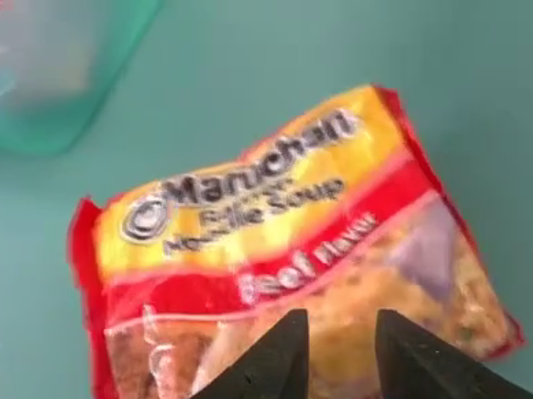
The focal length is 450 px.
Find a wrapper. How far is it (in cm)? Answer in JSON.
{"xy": [287, 261], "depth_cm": 13.7}
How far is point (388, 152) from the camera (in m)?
0.15
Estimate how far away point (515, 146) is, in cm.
18.6
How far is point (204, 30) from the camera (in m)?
0.25
